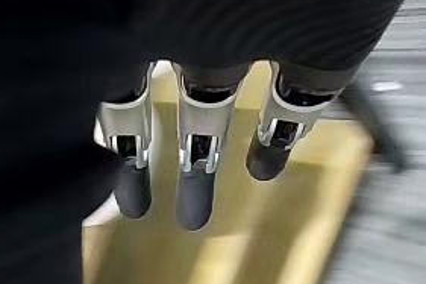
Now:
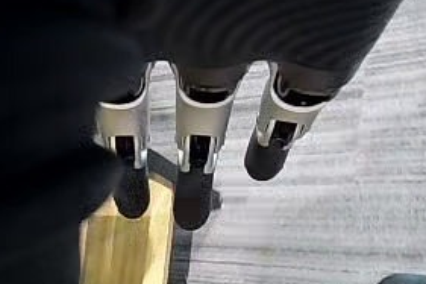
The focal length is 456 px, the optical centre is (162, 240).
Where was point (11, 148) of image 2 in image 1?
on the gripper
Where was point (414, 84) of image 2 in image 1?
out of view
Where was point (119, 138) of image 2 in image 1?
on the gripper
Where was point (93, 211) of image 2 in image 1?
on the gripper
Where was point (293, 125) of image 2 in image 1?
on the gripper
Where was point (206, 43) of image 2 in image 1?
on the gripper
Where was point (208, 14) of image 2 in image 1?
on the gripper
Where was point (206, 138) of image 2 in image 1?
on the gripper
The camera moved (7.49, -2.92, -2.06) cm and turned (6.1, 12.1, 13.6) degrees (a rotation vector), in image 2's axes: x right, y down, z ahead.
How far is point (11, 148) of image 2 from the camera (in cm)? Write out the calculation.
Same point in image 1: it moves with the camera, so can't triangulate
Depth by eye ≈ 4.8 cm
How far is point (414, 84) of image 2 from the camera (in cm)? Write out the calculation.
Same point in image 1: out of view, so can't triangulate
Depth by eye ≈ 55.4 cm
